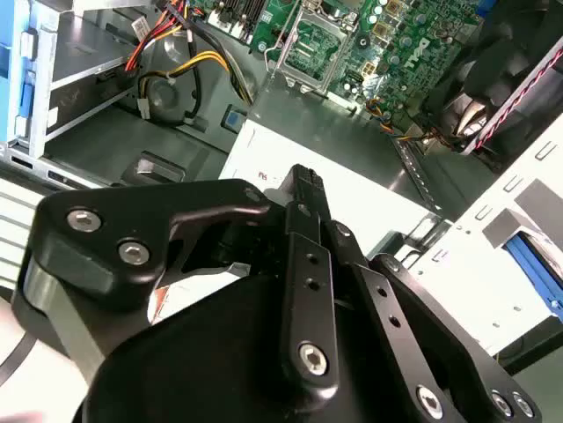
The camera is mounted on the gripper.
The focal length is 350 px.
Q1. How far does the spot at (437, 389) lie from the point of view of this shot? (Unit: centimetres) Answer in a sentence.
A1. The range from the camera to the spot at (437, 389) is 6.8 centimetres.

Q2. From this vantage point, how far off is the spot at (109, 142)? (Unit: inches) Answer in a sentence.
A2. In camera coordinates, the spot at (109, 142) has a depth of 11.5 inches.

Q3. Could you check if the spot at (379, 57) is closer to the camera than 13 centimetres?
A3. No.

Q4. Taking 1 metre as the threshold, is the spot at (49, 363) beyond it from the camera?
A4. No.

